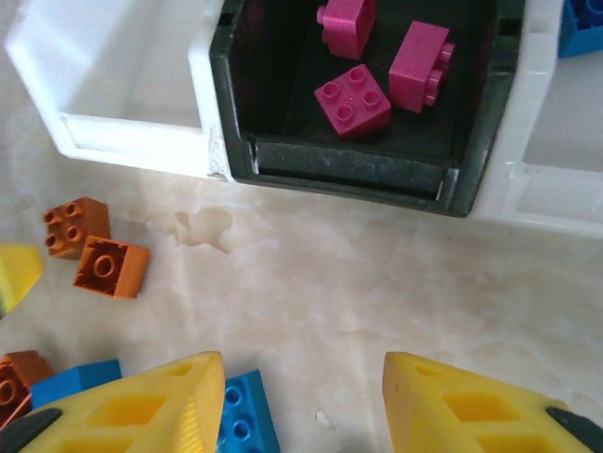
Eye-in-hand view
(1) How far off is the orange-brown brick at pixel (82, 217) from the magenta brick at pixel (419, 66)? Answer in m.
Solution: approx. 0.214 m
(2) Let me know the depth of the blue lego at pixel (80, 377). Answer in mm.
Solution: approx. 195 mm
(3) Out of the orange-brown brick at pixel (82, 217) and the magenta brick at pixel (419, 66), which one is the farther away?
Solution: the orange-brown brick
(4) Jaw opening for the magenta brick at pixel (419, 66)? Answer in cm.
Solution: approx. 2.6 cm
